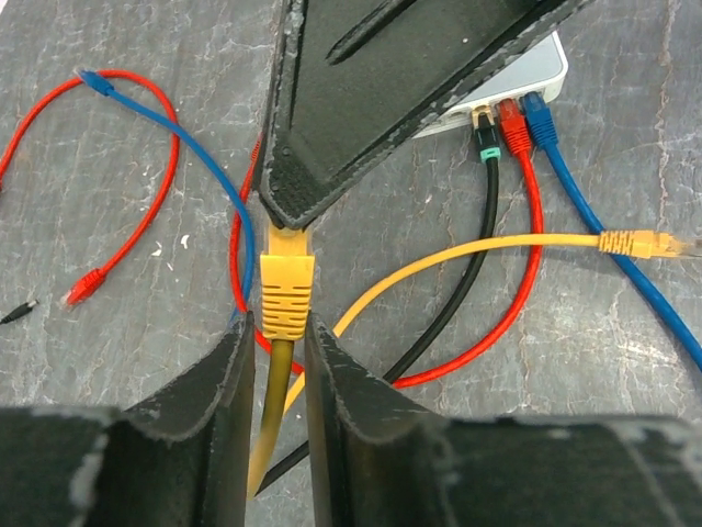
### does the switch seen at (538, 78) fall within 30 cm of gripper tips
Yep.

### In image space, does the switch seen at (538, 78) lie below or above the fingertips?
Above.

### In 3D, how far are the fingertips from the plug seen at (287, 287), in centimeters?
3.5

